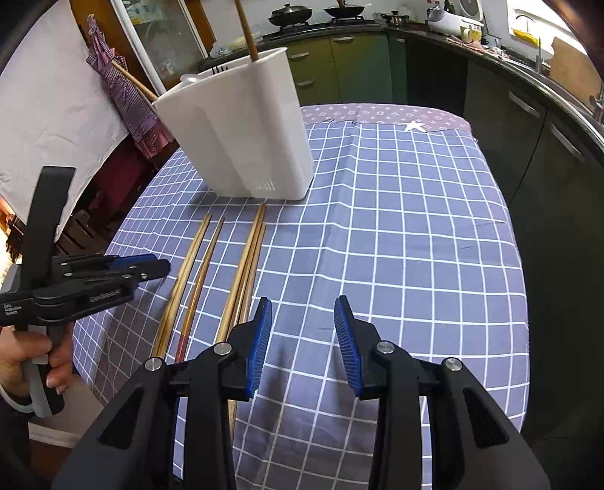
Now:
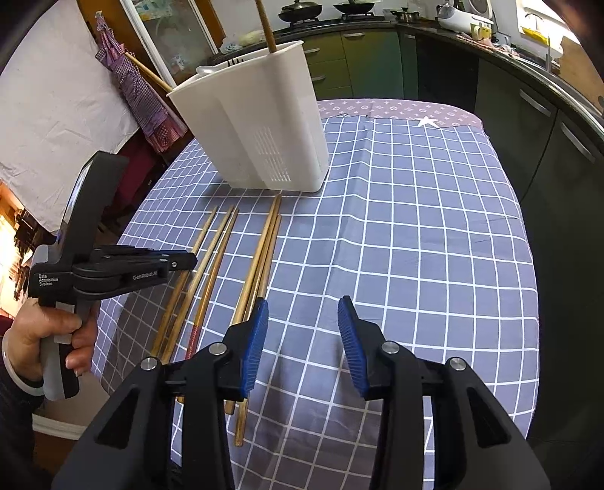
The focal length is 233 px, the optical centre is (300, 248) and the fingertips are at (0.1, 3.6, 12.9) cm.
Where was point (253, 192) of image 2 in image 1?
[238, 201]
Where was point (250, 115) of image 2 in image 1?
[233, 124]
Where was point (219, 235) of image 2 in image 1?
[205, 244]
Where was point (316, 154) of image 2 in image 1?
[299, 162]
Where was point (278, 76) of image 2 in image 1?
[260, 85]
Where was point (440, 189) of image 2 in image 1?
[426, 195]
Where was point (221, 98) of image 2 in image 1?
[205, 107]
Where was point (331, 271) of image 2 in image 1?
[314, 280]
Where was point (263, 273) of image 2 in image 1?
[248, 282]
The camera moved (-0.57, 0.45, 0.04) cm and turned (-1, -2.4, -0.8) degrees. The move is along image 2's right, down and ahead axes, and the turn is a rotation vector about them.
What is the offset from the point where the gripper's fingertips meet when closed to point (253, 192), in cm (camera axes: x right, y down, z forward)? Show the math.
Match in image 1: (238, 201)
Lens distortion: small
Corrected for the turn = (238, 201) rotated by (1, 2.4, 0.8) degrees = (249, 196)
Parallax in x = 249 - 253 = -4 px, too small to triangulate
Depth by eye ≈ 28.7 cm
Right of the camera ≈ -6.0 cm
Down from the camera ≈ -7.1 cm
Offset = (right, down, depth) - fingertips = (-6.0, -7.1, 28.7) - (0.1, 3.6, 12.9) = (-6.1, -10.7, 15.8) cm
Between the fingers? no
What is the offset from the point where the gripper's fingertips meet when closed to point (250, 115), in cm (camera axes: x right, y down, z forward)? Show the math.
Match in image 1: (233, 124)
Lens distortion: too large to triangulate
Depth by eye ≈ 18.2 cm
Right of the camera ≈ -4.5 cm
Down from the camera ≈ -12.0 cm
Offset = (right, down, depth) - fingertips = (-4.5, -12.0, 18.2) - (0.1, 3.6, 12.9) = (-4.6, -15.6, 5.3) cm
Between the fingers? no
